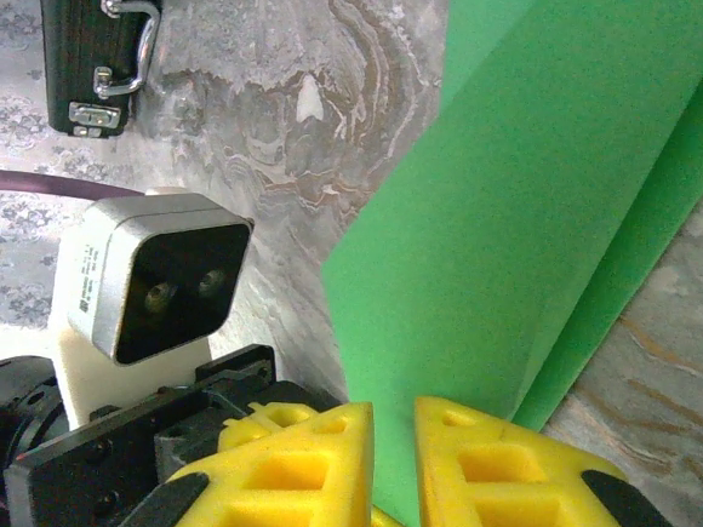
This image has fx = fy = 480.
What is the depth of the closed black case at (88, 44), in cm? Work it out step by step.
Real size: about 8.5 cm
Opposite edges: (44, 44), (154, 44)
Size in pixels = 154 - 44 = 110 px
Distance from the camera = focal length * real size / size in pixels = 480 * 8.5 / 110 = 37.1 cm
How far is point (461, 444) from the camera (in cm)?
7.1
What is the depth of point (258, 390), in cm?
16.1
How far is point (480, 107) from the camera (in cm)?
11.1
